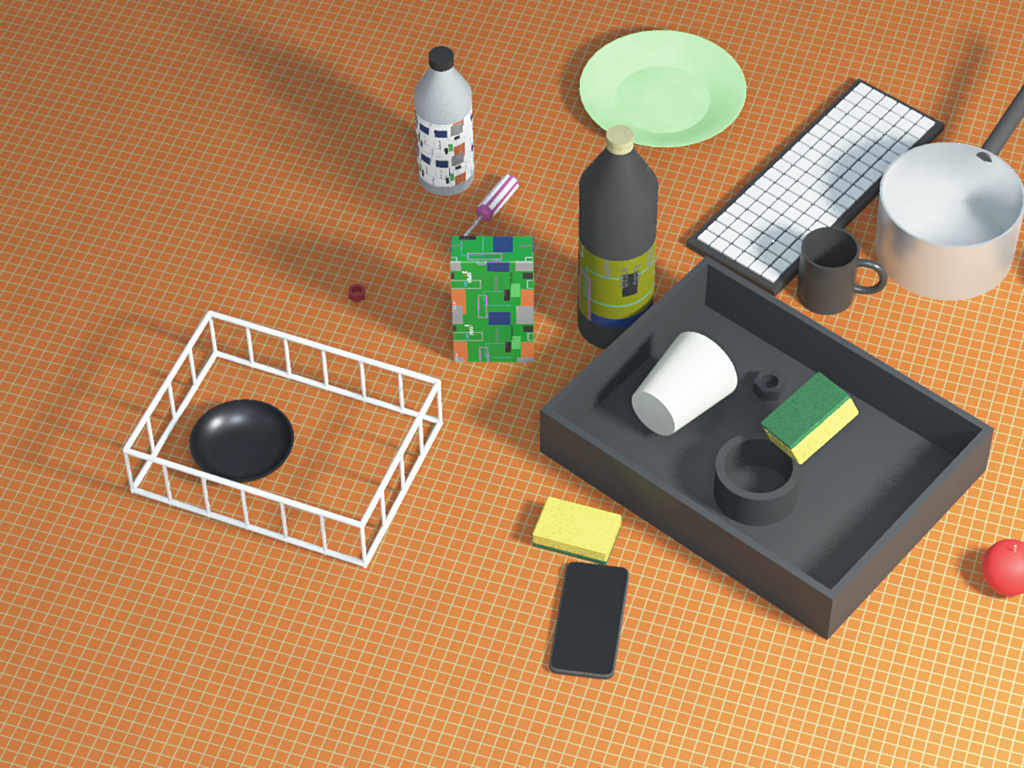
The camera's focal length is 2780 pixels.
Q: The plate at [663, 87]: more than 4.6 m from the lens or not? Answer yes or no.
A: no
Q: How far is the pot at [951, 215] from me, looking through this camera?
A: 3.35 m from the camera.
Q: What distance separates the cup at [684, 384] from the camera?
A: Depth: 3.09 m.
